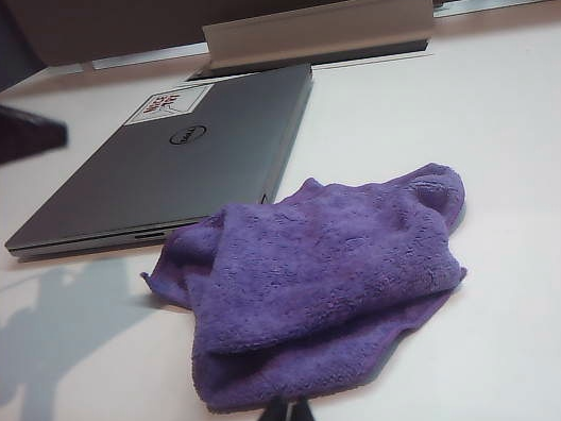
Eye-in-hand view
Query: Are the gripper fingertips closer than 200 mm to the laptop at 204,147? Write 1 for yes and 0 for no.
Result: 0
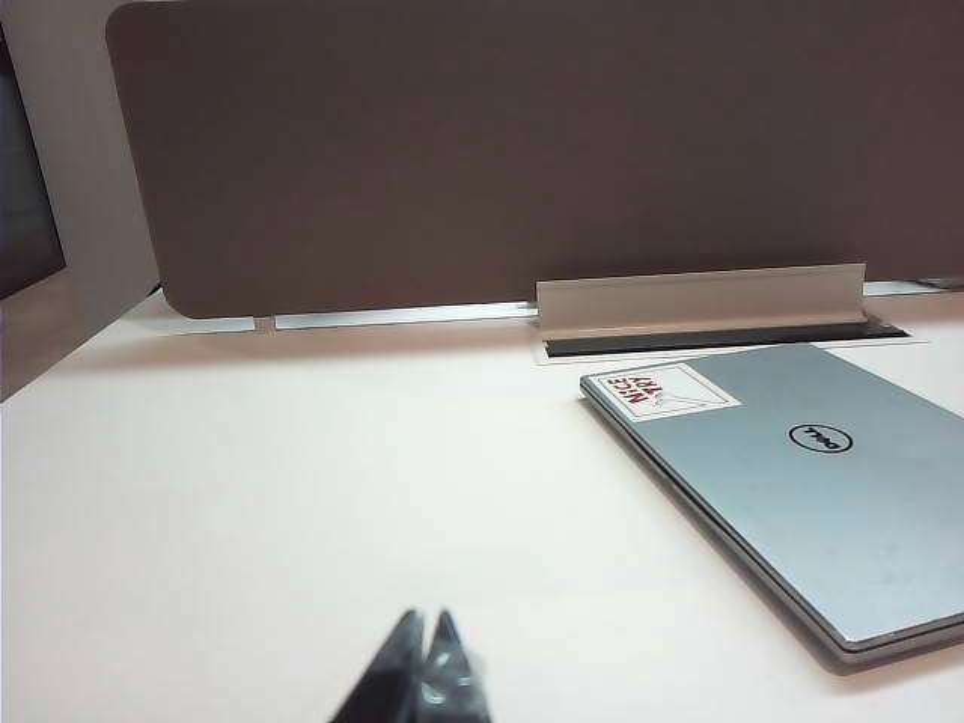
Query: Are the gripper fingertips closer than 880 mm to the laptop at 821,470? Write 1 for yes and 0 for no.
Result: 1
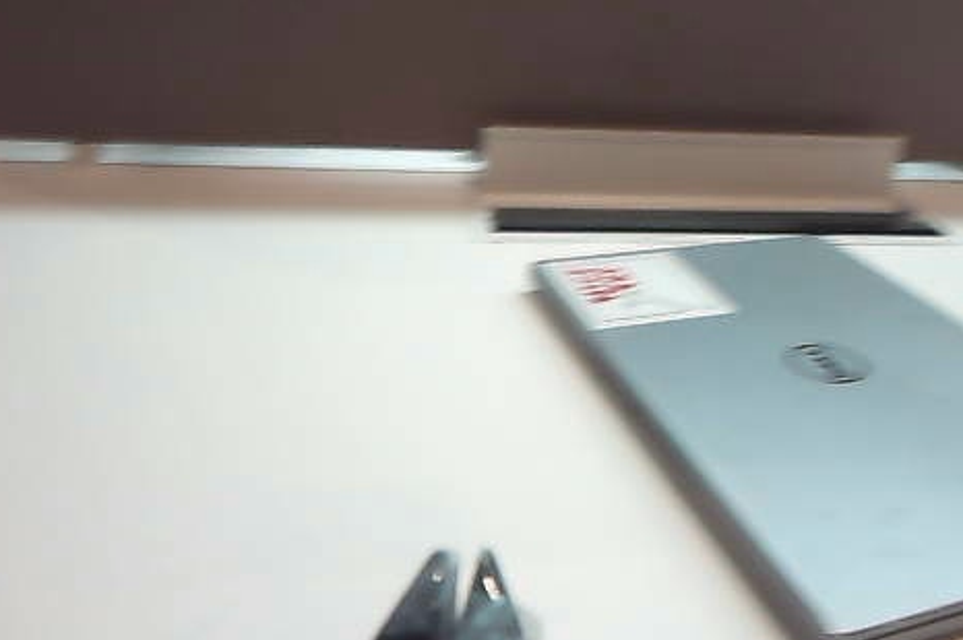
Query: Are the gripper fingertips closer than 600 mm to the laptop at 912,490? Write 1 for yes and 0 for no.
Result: 1
